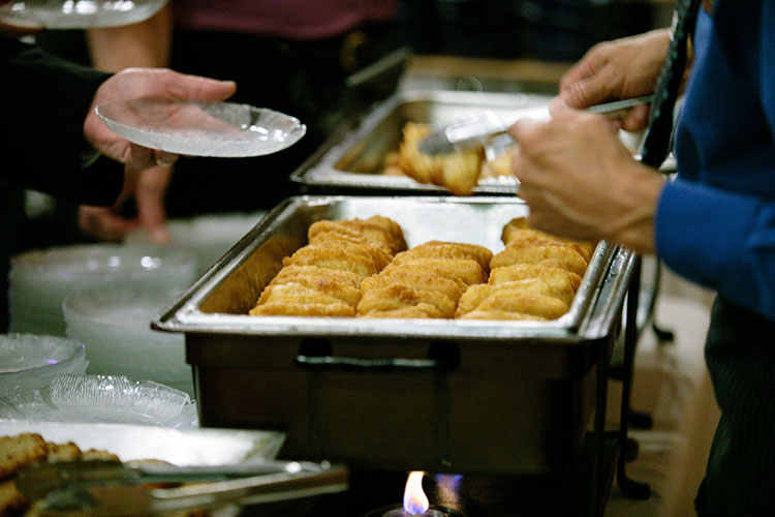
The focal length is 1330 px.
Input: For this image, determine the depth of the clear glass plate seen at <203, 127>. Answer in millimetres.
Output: It's roughly 1250mm from the lens.
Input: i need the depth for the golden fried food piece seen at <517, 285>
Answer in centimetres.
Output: Approximately 109.0cm.
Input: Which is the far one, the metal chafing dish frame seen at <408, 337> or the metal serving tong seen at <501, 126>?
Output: The metal serving tong, it's more distant.
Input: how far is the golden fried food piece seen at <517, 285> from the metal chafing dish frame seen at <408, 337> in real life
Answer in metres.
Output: I get 0.164m.
